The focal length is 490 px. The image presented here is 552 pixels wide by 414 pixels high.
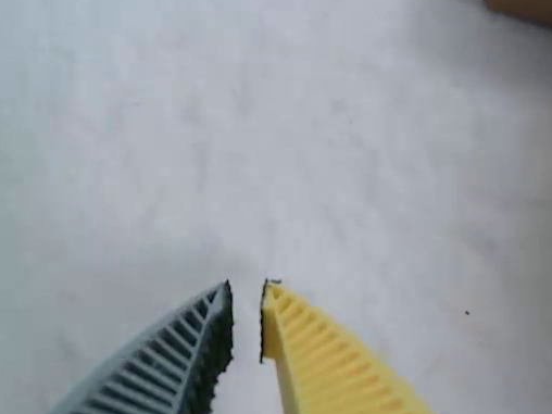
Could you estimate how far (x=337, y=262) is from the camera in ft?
0.52

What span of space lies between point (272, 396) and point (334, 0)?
0.14 m

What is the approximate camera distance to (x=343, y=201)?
0.16 meters

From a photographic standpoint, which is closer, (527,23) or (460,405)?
(460,405)

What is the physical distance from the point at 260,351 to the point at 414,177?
7.7cm

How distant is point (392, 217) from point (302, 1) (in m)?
0.09

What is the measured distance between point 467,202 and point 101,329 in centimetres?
12.5

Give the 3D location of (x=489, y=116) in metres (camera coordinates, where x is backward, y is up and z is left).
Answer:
(-0.176, 0.032, -0.075)

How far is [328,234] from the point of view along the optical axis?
161 mm

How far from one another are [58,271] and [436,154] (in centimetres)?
13.1

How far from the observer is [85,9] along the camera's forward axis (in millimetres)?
181

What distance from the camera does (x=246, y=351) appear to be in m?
0.15

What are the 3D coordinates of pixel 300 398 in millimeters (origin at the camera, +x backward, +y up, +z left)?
(-101, -39, -5)

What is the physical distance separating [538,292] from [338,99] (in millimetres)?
91

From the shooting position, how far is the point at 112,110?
0.557 feet

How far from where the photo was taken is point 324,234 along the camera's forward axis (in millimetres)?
161

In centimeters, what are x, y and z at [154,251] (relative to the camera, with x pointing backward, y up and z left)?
(-15.6, -1.4, 3.9)

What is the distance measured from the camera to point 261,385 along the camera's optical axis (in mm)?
146

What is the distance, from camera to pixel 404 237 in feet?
0.53
